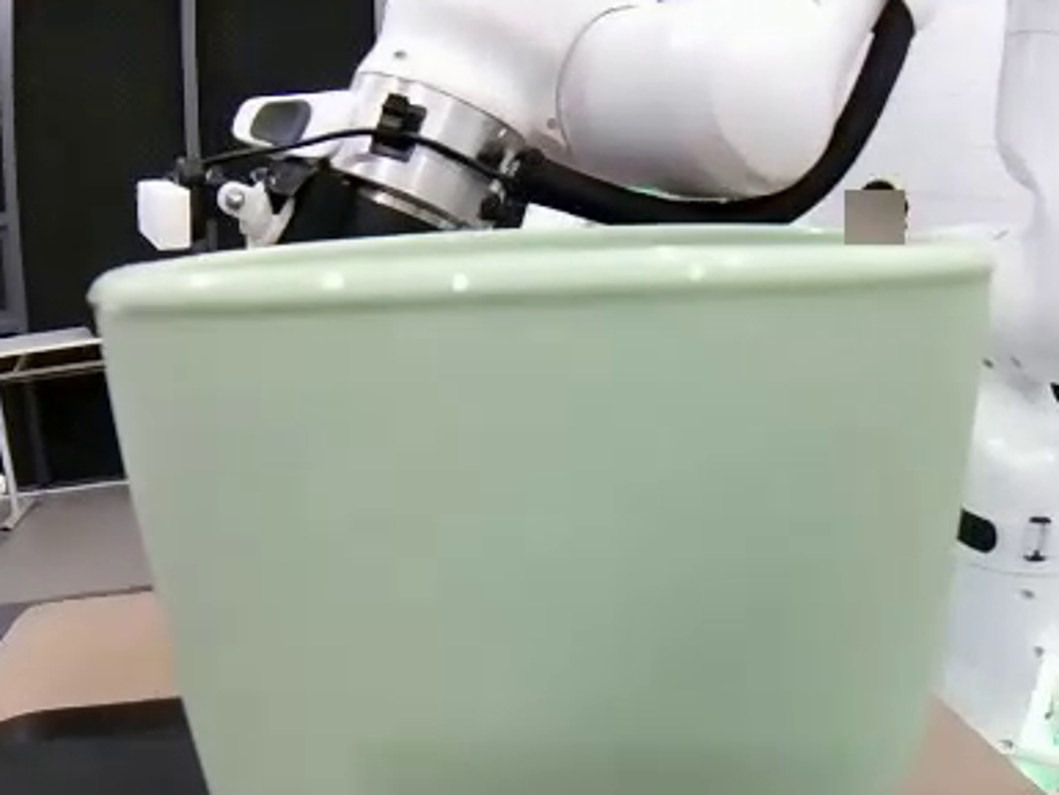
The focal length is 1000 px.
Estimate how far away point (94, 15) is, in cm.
385.2
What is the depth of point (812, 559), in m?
0.067
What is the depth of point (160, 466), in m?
0.068
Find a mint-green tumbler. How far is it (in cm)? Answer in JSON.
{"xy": [554, 535], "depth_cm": 6.3}
